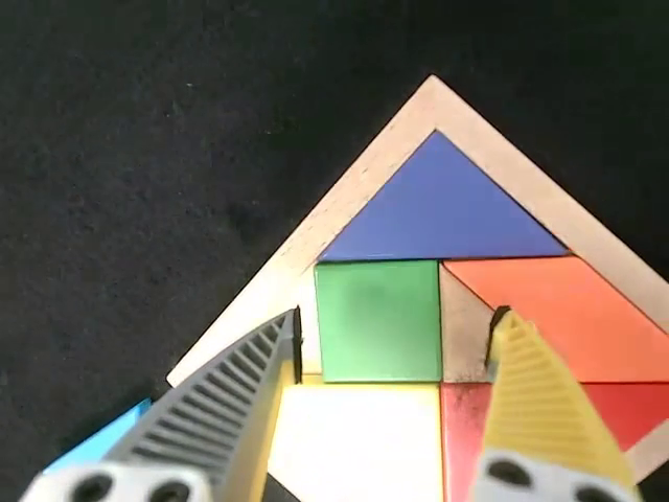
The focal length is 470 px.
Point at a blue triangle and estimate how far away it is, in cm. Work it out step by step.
Location: (444, 204)
Edge pixels: (440, 133), (443, 258)
Size in the image = sqrt((443 - 440)^2 + (258 - 133)^2) = 125 px
Real size: about 3.5 cm
Depth = focal length * real size / size in the image = 470 * 3.5 / 125 = 13.2 cm
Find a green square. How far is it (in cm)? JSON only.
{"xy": [378, 319], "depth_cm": 14.4}
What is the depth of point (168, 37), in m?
0.140
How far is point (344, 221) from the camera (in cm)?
14.2
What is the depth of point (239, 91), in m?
0.141
